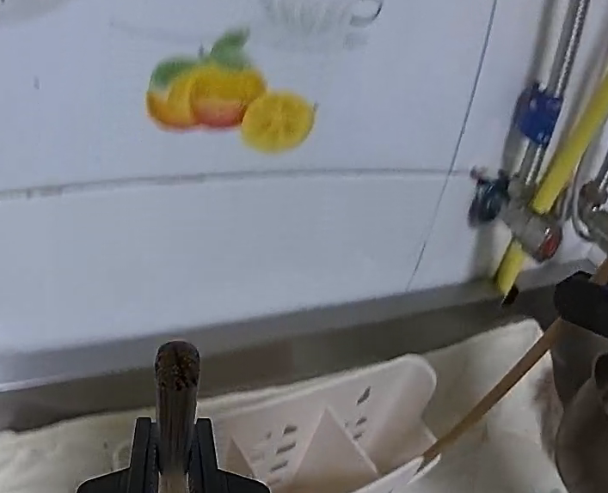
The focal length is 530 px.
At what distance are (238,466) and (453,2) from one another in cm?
31.2

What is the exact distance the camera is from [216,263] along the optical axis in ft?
1.077

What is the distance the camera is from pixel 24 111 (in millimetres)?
218

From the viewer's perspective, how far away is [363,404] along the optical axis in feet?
1.057

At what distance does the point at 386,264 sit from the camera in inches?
16.22

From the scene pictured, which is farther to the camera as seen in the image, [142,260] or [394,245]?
[394,245]

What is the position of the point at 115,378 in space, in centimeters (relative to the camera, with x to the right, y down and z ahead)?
(-11.3, 8.0, 30.1)

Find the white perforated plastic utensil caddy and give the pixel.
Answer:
[349,434]

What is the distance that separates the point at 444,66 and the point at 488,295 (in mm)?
234

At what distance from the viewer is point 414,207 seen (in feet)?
1.290

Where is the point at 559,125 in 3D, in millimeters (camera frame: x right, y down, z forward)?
(233, -109, 428)

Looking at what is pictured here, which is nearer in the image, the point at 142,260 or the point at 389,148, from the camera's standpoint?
the point at 142,260

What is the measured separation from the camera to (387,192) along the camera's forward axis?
37.0cm

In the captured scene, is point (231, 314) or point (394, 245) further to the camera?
point (394, 245)

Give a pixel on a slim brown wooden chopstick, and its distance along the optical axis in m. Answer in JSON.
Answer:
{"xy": [178, 423], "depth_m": 0.110}

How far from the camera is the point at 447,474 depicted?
0.428m

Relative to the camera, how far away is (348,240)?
37.7cm

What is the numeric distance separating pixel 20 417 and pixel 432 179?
327 mm

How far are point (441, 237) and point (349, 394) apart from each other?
0.179 m
